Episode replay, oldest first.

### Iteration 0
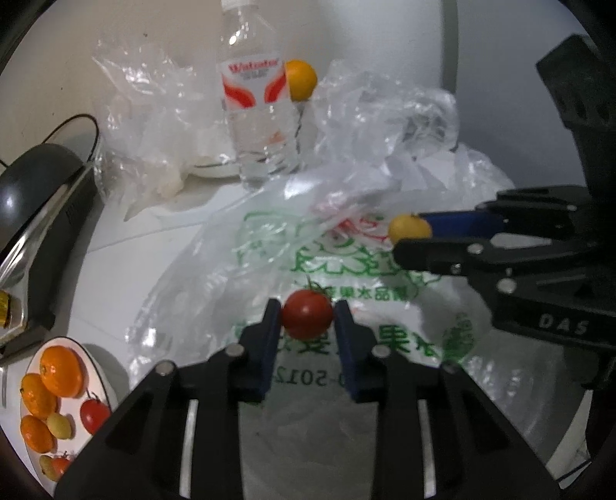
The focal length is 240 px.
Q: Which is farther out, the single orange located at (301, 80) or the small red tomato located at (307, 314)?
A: single orange

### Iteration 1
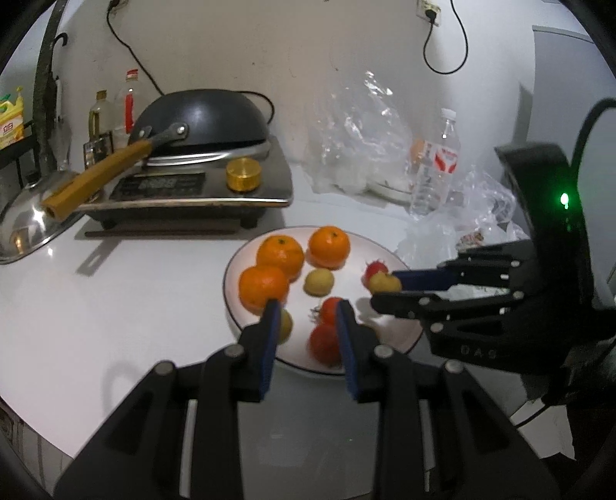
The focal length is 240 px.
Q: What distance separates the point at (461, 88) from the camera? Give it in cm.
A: 53.8
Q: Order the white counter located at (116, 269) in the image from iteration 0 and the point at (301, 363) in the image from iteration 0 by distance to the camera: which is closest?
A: point at (301, 363) in the image from iteration 0

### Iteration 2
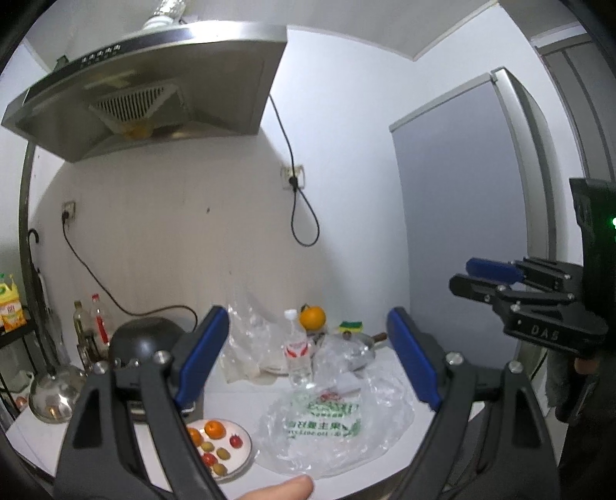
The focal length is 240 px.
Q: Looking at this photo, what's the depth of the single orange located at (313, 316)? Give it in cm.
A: 80.7
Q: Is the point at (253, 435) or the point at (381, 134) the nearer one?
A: point at (253, 435)

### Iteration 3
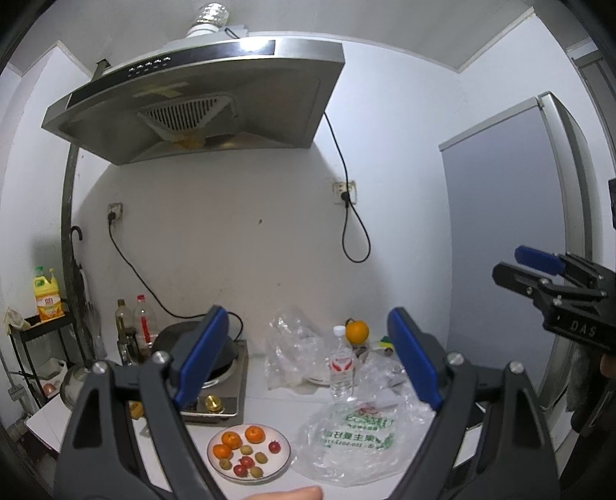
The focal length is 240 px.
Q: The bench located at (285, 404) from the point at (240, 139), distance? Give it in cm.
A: 92.4
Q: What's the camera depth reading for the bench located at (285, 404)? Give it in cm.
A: 55.4
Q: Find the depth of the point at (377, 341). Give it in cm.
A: 93.0
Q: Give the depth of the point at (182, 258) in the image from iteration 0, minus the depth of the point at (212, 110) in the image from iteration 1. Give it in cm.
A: -20.1
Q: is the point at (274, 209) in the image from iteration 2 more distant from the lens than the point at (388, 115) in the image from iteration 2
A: no
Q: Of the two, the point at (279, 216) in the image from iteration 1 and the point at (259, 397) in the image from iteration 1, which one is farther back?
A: point at (279, 216) in the image from iteration 1
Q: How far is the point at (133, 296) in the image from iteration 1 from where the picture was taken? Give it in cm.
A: 17.9
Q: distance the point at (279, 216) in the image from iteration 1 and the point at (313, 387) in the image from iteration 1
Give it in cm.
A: 25.4
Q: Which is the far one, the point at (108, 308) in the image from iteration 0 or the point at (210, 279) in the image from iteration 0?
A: point at (108, 308) in the image from iteration 0
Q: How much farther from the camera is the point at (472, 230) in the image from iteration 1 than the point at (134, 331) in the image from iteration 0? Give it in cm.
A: 22.9
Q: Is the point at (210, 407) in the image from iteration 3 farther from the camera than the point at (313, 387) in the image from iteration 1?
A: yes
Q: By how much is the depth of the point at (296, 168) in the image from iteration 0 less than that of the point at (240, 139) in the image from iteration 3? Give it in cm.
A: 60.0
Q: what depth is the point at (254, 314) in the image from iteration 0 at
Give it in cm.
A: 14.3
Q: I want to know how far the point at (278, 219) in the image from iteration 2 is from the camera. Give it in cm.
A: 87.7
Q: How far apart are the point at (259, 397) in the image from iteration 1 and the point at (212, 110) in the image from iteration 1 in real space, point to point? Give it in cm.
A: 39.7
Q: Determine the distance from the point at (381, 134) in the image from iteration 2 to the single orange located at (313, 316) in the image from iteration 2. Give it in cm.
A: 88.8
